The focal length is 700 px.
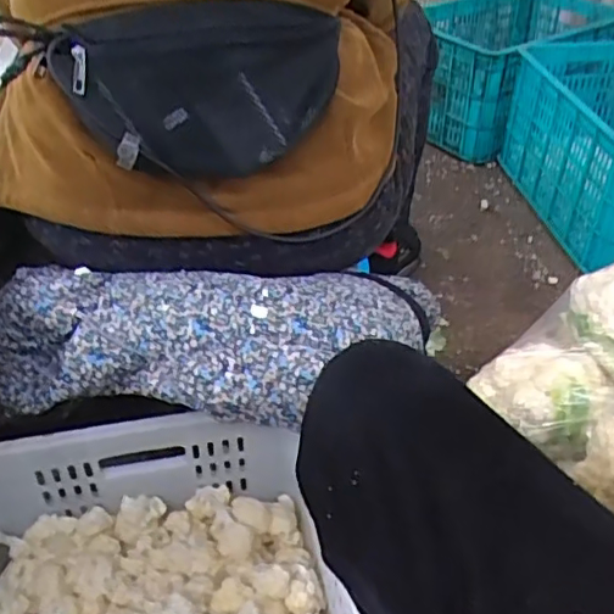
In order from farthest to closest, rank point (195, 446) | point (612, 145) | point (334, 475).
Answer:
1. point (612, 145)
2. point (195, 446)
3. point (334, 475)

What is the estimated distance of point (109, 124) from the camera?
0.627m

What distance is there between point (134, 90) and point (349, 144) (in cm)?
21.5

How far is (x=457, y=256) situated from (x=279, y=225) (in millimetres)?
820

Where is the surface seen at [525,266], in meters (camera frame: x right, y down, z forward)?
(0.442, -0.082, 1.408)

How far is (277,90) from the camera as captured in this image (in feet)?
2.055

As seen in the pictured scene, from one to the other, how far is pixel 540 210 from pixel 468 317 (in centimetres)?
41.2

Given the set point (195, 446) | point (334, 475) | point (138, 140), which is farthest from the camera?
point (195, 446)

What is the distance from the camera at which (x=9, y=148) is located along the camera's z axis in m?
0.736

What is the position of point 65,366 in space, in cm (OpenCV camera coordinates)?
(-22.7, 5.6, 66.1)

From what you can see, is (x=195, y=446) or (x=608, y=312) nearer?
(x=608, y=312)

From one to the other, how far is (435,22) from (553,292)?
4.067 feet

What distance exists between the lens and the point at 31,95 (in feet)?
2.258

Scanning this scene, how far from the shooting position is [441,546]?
0.404m

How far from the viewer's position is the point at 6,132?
73.6 centimetres

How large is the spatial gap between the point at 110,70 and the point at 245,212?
6.95 inches

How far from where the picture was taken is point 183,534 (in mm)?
753

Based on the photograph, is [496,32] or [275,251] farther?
[496,32]

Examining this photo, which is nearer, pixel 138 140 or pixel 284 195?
pixel 138 140

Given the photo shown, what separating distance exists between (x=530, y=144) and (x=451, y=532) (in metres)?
1.371

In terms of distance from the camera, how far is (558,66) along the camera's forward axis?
168.9 cm

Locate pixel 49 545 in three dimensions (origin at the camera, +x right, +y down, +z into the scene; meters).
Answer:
(-0.266, 0.246, 0.726)

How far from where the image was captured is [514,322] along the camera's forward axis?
1.266m
